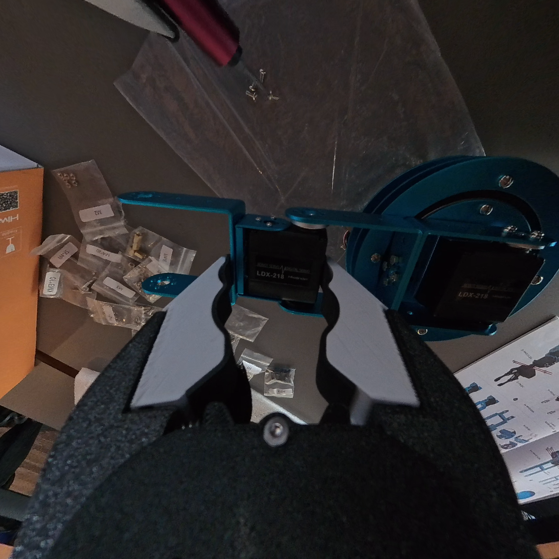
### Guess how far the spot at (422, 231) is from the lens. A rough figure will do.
11 centimetres

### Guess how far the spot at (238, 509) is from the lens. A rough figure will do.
4 centimetres

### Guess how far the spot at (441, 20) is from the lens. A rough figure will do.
14 centimetres

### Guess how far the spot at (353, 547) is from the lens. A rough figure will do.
4 centimetres

